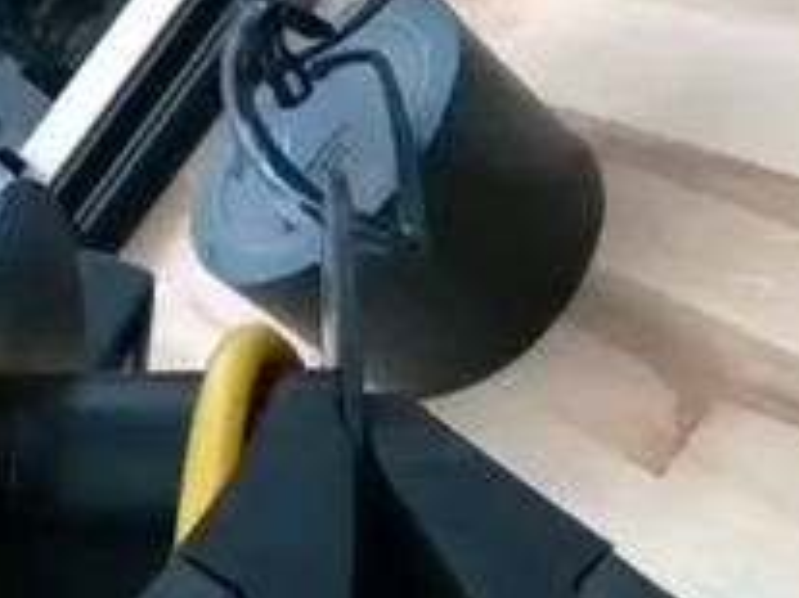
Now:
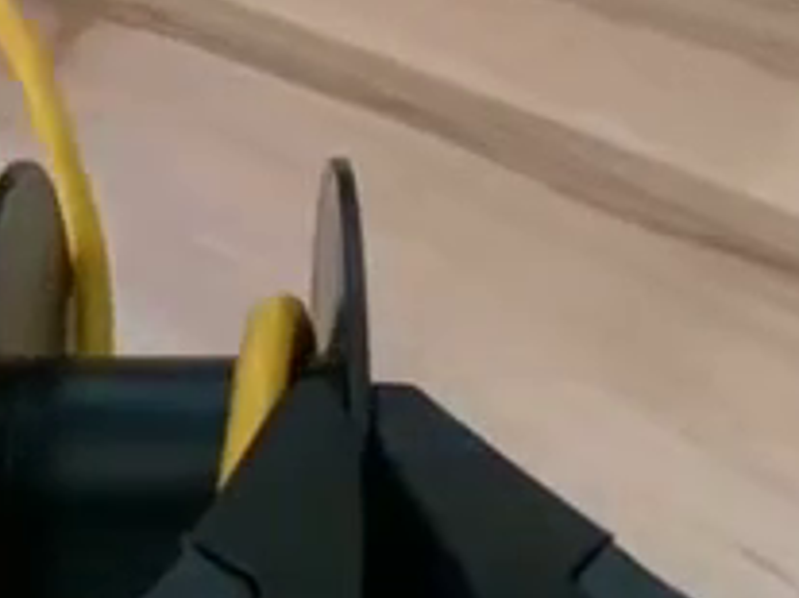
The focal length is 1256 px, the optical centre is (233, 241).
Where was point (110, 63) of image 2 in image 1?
[749, 461]
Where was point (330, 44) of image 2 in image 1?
out of view
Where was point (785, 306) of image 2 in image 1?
out of view
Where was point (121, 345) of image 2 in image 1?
out of view
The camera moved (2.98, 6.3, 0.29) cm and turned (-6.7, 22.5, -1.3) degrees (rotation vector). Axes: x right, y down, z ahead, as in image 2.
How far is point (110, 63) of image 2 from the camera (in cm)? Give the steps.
Match in image 1: (749, 461)
Lens distortion: small
Corrected for the turn = (749, 461) rotated by (6.7, -22.5, 1.3) degrees = (223, 305)
Shift in y = 305 − 63 = 242 px
Pixels from centre = 305 − 241 = 64 px
Depth = (focal length × move down − pixels from centre × move ahead) / shift = (1256 × 6.3 − 64 × 0.29) / 242 = (7912.8 − 18.56) / 242 = 7894.24 / 242 = 32.6 cm
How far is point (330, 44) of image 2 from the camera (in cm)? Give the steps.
Match in image 1: out of view, so can't triangulate
Depth by eye ≈ 29.4 cm
